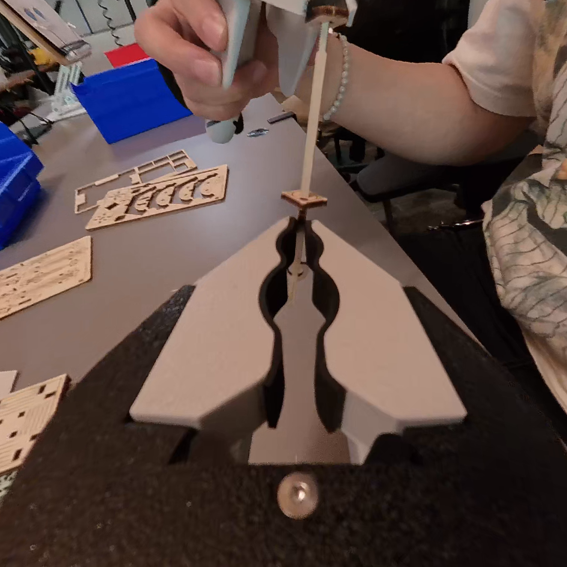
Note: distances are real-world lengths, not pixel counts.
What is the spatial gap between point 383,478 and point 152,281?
0.961 feet

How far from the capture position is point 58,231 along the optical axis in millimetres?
432

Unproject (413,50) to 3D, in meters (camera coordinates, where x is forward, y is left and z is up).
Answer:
(0.943, -0.381, 0.685)

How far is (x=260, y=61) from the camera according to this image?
205mm

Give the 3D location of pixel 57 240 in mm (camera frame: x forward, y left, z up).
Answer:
(412, 262, 52)

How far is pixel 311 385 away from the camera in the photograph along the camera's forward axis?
0.20m

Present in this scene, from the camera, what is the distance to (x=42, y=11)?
935mm

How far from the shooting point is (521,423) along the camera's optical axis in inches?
2.49

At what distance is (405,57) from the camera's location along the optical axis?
95.9 cm

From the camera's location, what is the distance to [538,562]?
0.04 m

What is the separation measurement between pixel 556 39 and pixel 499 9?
0.272 ft

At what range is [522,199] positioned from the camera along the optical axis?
0.788ft

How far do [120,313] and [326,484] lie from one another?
275 millimetres

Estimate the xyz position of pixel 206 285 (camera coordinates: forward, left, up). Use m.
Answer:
(0.099, 0.022, 0.000)

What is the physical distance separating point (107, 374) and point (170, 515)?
0.04 m

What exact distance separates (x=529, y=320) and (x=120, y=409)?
0.23 metres

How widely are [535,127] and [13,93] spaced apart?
14.284 ft

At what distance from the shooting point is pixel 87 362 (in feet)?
0.85
